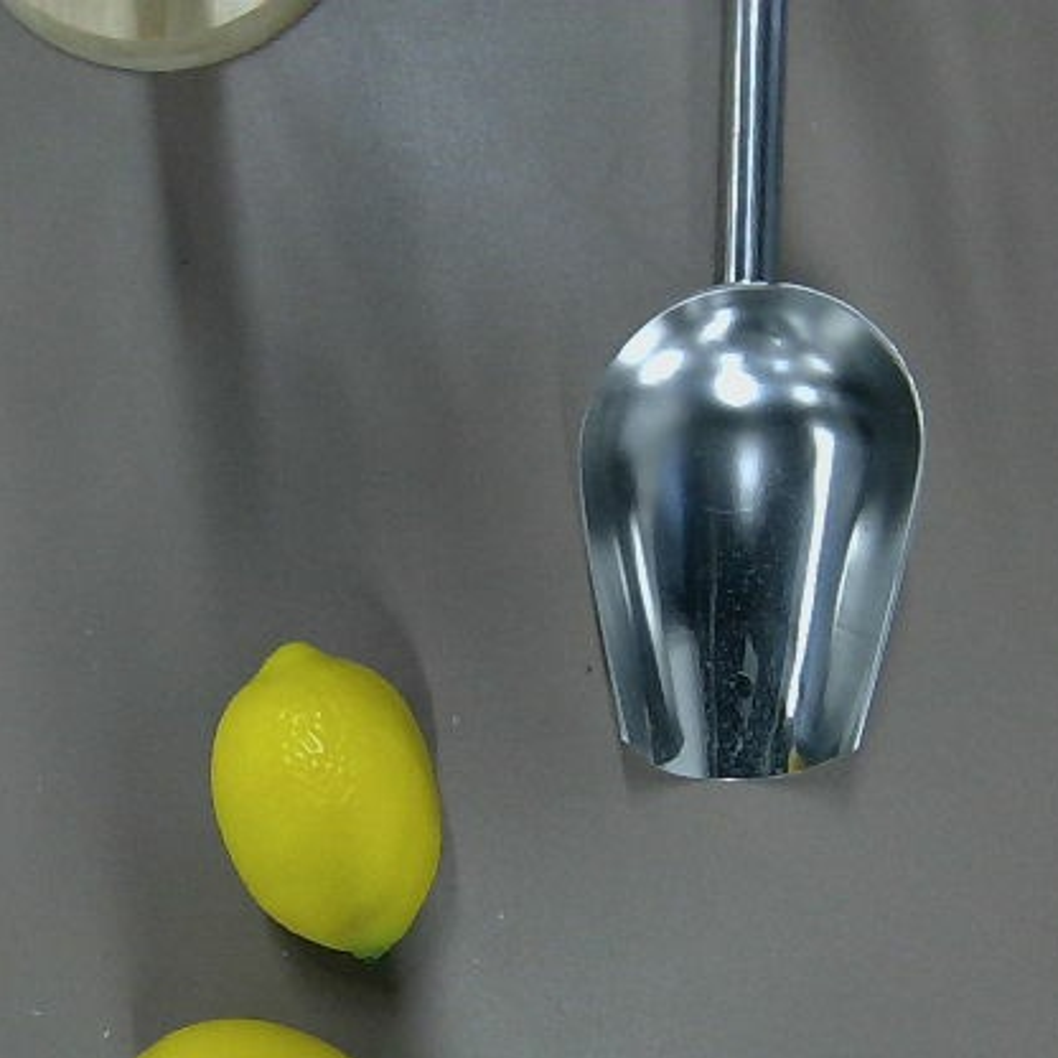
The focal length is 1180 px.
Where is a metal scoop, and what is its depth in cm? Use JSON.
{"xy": [754, 420], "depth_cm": 34.0}
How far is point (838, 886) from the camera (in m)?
0.363
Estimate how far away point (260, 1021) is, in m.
0.379
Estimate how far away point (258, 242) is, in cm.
39.6
